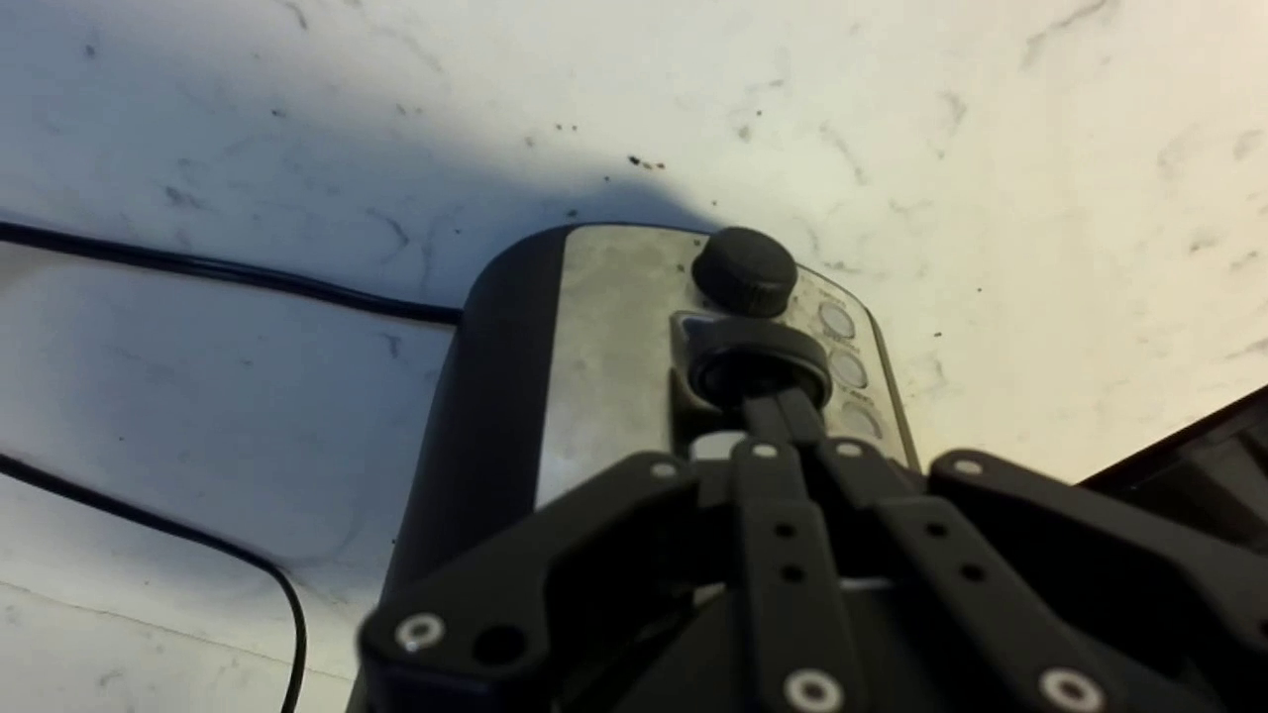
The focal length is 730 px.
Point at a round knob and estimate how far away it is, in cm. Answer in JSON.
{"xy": [745, 272], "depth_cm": 20.1}
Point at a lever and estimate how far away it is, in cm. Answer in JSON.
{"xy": [762, 341], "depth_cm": 18.4}
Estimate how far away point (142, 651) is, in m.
0.43
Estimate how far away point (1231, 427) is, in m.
0.30
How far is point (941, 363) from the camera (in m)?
0.28
